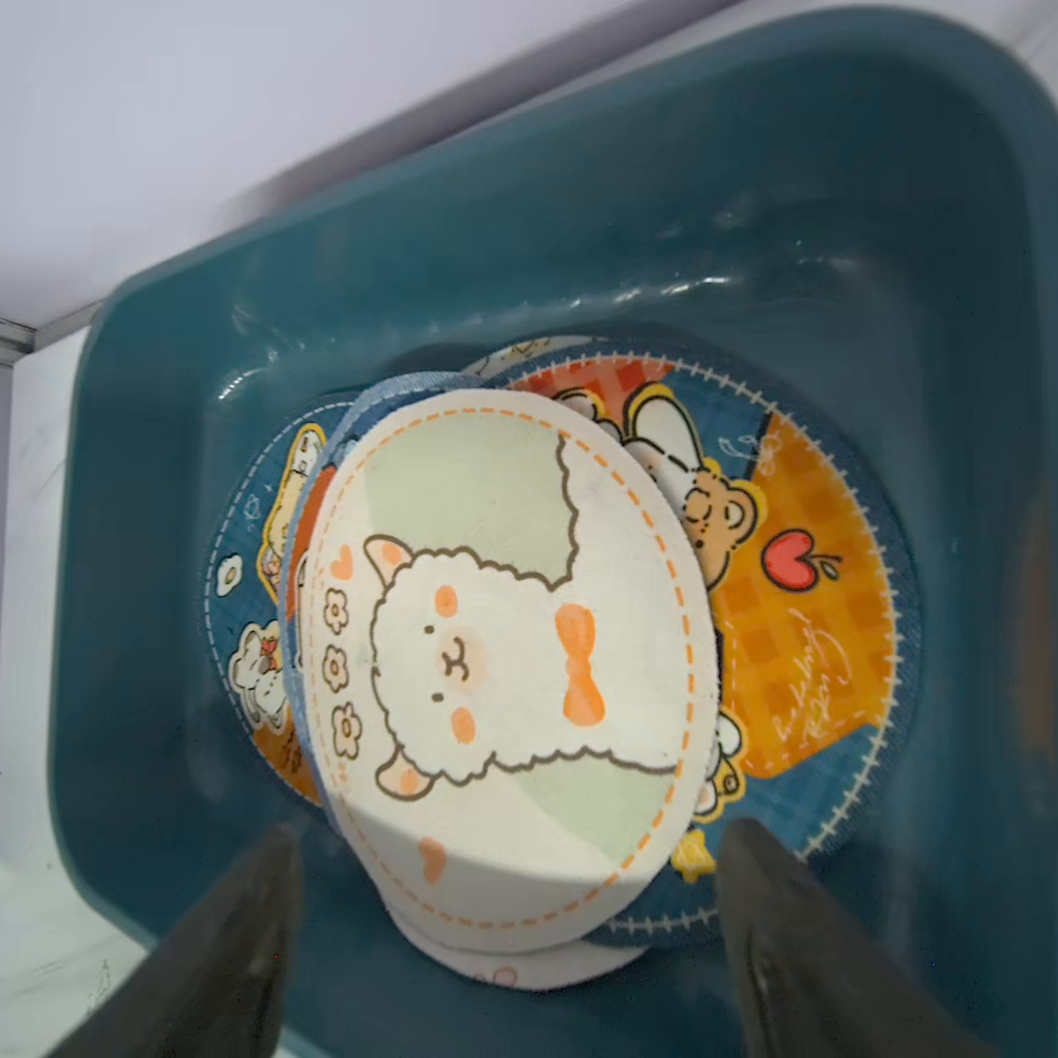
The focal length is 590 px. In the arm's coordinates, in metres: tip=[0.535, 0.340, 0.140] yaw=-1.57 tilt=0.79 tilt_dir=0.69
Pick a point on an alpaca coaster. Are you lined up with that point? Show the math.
Alpaca coaster: pixel (494, 641)
Going straight down, the gripper lands at: (673, 746)
Gap right in the picture ≈ -0.057 m
Gap up in the picture ≈ 0.026 m
Picture right, in the arm's axes = (cos(yaw), sin(yaw)) = (cos(-1.57), sin(-1.57)) = (0.001, -1.000)
Picture up, in the arm's axes = (-sin(yaw), cos(yaw)) = (1.000, 0.001)
Move = gap right × picture right + gap up × picture up = -0.057 × (0.001, -1.000) + 0.026 × (1.000, 0.001) = (0.026, 0.057) m
New position = tip + move = (0.535, 0.340) + (0.026, 0.057) = (0.561, 0.397) m
Distance to move = √(0.026² + 0.057²) = 0.063 m
Lined up (within 0.02 m)? 0.063 ≥ 0.02, so no
